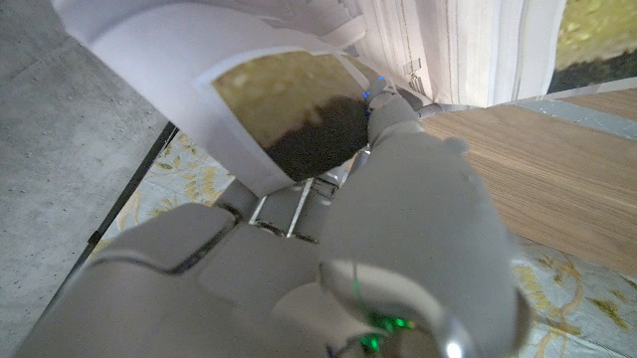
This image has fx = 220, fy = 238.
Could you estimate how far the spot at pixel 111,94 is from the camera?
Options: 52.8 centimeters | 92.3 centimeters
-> 52.8 centimeters
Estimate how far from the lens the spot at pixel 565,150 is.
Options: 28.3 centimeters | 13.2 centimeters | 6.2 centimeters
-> 28.3 centimeters
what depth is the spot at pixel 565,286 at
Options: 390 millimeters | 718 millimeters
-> 390 millimeters
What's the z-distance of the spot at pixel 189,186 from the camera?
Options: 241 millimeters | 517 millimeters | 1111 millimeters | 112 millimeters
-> 517 millimeters
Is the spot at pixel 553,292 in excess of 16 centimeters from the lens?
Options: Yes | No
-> Yes
